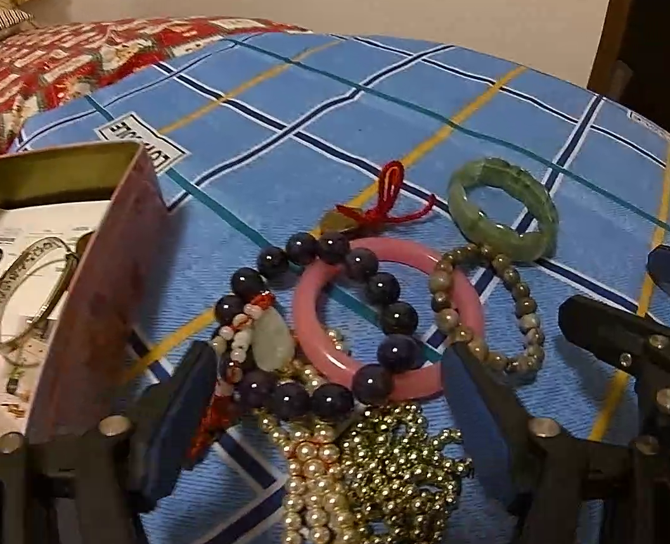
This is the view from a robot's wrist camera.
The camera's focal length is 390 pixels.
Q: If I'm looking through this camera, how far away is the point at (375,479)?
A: about 0.110 metres
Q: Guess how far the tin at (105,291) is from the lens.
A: about 0.136 metres
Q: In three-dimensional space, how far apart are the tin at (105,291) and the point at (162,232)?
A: about 0.064 metres
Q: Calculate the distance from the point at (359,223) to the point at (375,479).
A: about 0.113 metres
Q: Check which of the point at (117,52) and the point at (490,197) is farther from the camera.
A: the point at (117,52)
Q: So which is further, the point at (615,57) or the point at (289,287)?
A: the point at (615,57)
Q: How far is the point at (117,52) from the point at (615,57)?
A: about 1.234 metres
